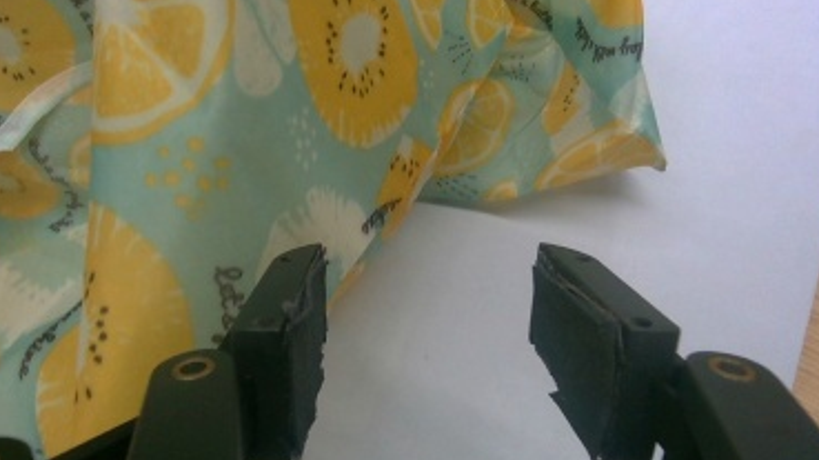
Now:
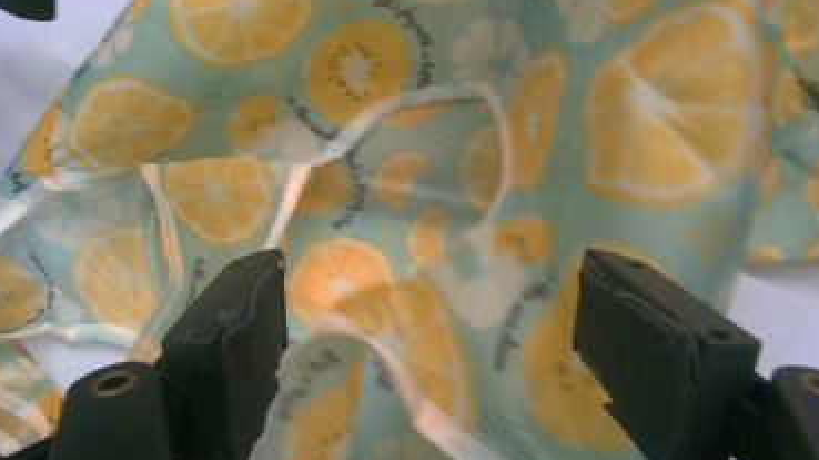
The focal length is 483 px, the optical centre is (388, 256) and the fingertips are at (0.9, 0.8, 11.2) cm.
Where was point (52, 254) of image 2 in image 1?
out of view
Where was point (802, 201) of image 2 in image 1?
[539, 127]
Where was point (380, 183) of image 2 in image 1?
[77, 172]
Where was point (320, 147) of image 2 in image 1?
out of view
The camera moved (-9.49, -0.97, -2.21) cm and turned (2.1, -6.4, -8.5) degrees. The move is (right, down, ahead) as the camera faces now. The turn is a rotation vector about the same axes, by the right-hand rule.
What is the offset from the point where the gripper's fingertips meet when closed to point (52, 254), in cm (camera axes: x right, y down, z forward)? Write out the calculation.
Same point in image 1: out of view, so can't triangulate
Depth by eye ~ 22.4 cm
Right of the camera ~ -15.8 cm
Down from the camera ~ -0.1 cm
Offset = (right, down, depth) - fingertips = (-15.8, -0.1, 22.4) - (0.9, 0.8, 11.2) = (-16.7, -0.9, 11.2) cm
If I closed now, would that point be between the fingertips? no
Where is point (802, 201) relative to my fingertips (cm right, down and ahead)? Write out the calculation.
Same point in image 1: (539, 127)
Lens distortion: small
Without the rotation = (539, 127) rotated by (-2.1, 6.4, 8.5) degrees = (616, 169)
Parallax in x = 616 - 802 = -186 px
Pixels from centre = 616 - 388 = 228 px
Depth = (focal length * move right - pixels from centre * move ahead) / parallax = (483 * (-9.49) - 228 * (-2.21)) / (-186) = (-4583.67 - (-503.88)) / (-186) = -4079.79 / (-186) = 21.9 cm
Right of the camera ~ 19.0 cm
Down from the camera ~ -2.5 cm
Offset = (right, down, depth) - fingertips = (19.0, -2.5, 21.9) - (0.9, 0.8, 11.2) = (18.1, -3.3, 10.7) cm
If I closed now, would that point be between the fingertips? no
